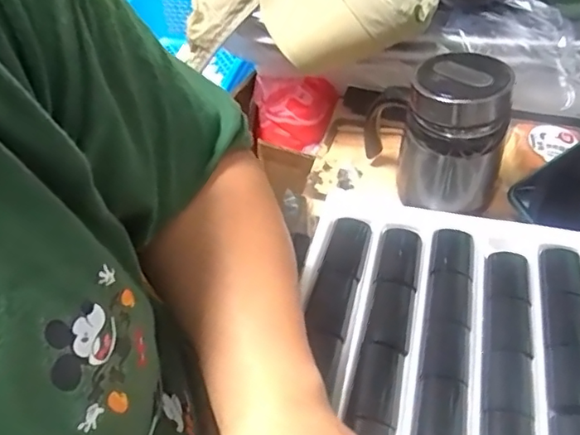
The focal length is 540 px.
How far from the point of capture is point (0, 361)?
0.186 meters

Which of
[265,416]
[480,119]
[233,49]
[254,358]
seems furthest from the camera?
[233,49]

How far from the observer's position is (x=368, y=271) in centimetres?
44.0

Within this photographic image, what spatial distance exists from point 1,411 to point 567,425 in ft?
1.037

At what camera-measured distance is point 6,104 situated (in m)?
0.191

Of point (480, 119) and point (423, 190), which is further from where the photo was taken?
point (423, 190)

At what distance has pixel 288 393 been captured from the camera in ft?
0.862

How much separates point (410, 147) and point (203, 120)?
27.3 centimetres

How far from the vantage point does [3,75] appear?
188 mm

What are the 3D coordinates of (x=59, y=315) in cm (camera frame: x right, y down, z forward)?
(-8.1, 3.5, 20.6)

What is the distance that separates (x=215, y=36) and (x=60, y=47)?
1.248 ft

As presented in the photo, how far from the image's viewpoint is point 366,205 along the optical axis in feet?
1.628

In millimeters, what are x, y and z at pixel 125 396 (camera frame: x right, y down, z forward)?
(-65, 72, 227)

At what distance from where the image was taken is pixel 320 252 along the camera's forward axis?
1.561 feet

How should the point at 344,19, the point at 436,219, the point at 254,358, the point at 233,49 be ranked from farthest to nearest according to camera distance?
the point at 233,49
the point at 344,19
the point at 436,219
the point at 254,358

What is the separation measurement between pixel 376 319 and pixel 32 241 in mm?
266

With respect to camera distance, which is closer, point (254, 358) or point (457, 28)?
point (254, 358)

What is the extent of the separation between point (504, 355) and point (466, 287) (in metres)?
0.067

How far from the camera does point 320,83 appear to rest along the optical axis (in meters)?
0.629

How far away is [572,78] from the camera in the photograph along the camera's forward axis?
49.9 centimetres

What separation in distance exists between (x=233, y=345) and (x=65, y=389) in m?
0.096

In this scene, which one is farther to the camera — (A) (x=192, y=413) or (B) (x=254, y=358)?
(A) (x=192, y=413)

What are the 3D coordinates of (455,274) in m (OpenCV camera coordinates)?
(0.134, 0.046, 0.423)
